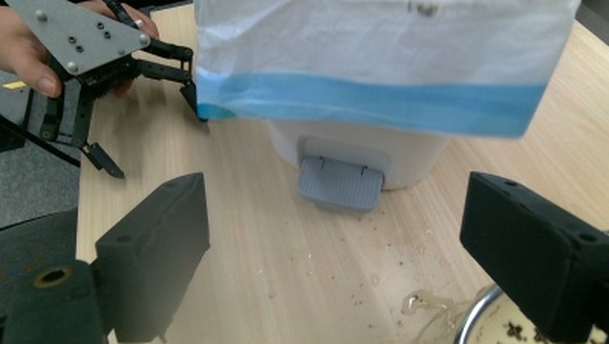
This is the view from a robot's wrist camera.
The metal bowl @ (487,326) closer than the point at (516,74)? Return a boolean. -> False
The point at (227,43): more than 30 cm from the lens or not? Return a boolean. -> False
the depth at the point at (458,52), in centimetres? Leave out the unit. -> 11.0
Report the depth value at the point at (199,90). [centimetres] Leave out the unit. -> 15.7
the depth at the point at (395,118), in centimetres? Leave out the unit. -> 13.2
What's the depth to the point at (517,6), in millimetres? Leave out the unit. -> 97
